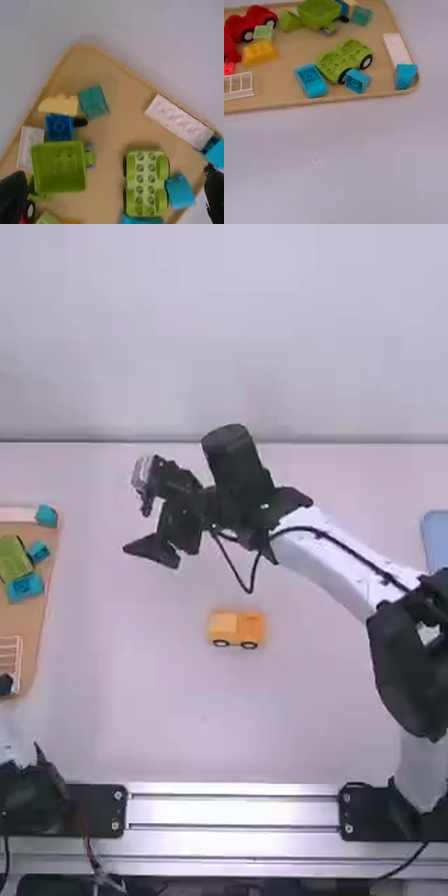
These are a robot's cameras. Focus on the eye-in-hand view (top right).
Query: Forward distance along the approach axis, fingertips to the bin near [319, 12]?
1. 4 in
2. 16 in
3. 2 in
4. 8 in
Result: 2
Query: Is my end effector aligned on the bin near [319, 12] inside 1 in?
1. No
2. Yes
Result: 1
